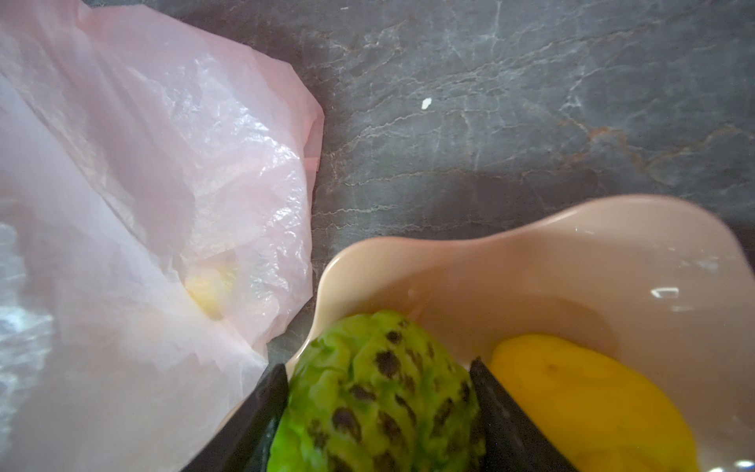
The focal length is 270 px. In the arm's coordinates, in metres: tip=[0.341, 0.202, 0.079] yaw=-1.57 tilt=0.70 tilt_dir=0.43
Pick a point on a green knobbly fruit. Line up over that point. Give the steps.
Green knobbly fruit: pixel (380, 408)
Spot straight below the gripper: (369, 381)
Gap right in the picture ≈ 0.012 m
Gap up in the picture ≈ 0.003 m
Picture right, in the arm's axes = (cos(yaw), sin(yaw)) = (cos(-1.57), sin(-1.57)) = (0.001, -1.000)
Picture up, in the arm's axes = (-sin(yaw), cos(yaw)) = (1.000, 0.001)
Move = gap right × picture right + gap up × picture up = 0.012 × (0.001, -1.000) + 0.003 × (1.000, 0.001) = (0.003, -0.012) m
New position = tip + move = (0.341, 0.202) + (0.003, -0.012) = (0.344, 0.190) m
Length of the move = √(0.003² + (-0.012)²) = 0.012 m
Lined up to begin with (within 0.02 m)? 0.012 < 0.02, so yes
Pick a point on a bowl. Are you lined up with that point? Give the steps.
Bowl: pixel (531, 262)
Spot straight below the gripper: (369, 381)
Gap right in the picture ≈ 0.057 m
Gap up in the picture ≈ 0.038 m
Picture right, in the arm's axes = (cos(yaw), sin(yaw)) = (cos(-1.57), sin(-1.57)) = (0.001, -1.000)
Picture up, in the arm's axes = (-sin(yaw), cos(yaw)) = (1.000, 0.001)
Move = gap right × picture right + gap up × picture up = 0.057 × (0.001, -1.000) + 0.038 × (1.000, 0.001) = (0.038, -0.057) m
New position = tip + move = (0.341, 0.202) + (0.038, -0.057) = (0.379, 0.145) m
Length of the move = √(0.038² + (-0.057)²) = 0.069 m
Lined up (within 0.02 m)? 0.069 ≥ 0.02, so no
